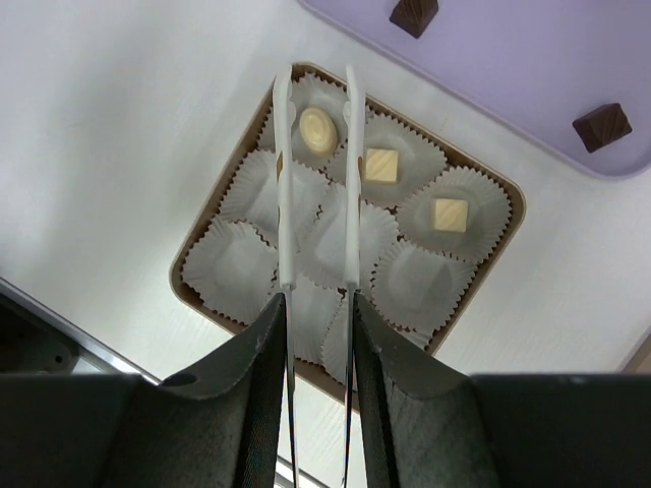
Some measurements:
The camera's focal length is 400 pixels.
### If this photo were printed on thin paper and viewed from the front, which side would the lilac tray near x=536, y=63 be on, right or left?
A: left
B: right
B: right

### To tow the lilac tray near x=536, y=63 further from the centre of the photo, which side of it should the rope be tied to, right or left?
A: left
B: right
B: right

